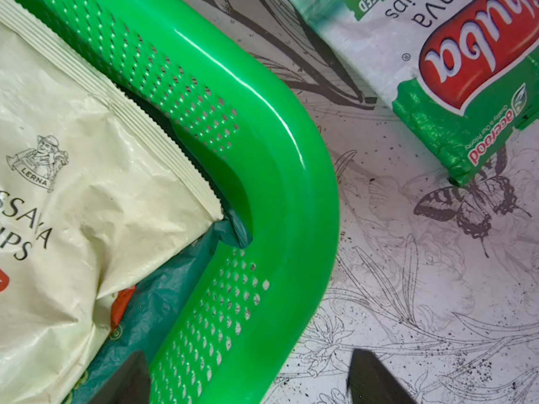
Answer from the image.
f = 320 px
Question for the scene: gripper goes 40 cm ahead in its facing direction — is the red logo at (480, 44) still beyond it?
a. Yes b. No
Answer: b
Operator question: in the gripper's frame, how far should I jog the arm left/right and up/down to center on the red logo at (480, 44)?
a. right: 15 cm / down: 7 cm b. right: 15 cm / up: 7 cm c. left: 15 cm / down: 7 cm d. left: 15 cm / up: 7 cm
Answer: b
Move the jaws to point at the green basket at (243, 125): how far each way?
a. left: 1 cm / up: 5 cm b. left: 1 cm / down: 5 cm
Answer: a
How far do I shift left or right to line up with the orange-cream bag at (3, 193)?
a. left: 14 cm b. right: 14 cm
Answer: a
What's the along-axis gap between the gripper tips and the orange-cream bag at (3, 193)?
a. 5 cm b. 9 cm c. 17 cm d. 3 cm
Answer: b
